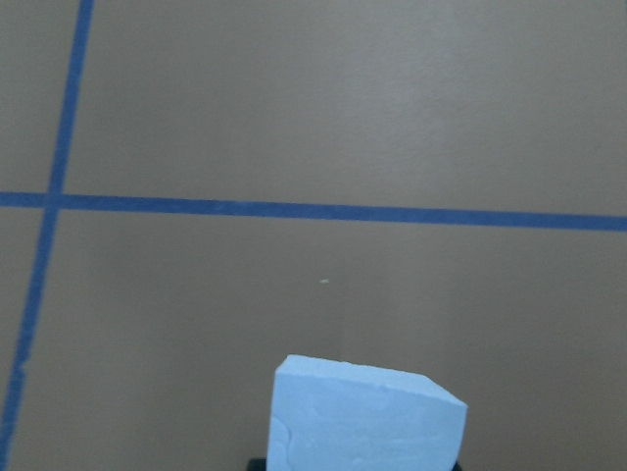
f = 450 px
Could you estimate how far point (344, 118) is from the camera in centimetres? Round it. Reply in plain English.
Measured from the camera, point (344, 118) is 31 cm away.
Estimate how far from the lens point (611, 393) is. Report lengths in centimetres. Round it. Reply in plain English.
Point (611, 393) has a depth from the camera of 28 cm.
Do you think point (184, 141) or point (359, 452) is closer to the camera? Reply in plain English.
Depth-wise, of point (184, 141) and point (359, 452), the nearer is point (359, 452).
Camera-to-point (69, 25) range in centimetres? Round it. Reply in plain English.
In this image, the depth of point (69, 25) is roughly 32 cm.
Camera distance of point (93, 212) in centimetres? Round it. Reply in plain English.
Point (93, 212) appears at a camera distance of 30 cm.
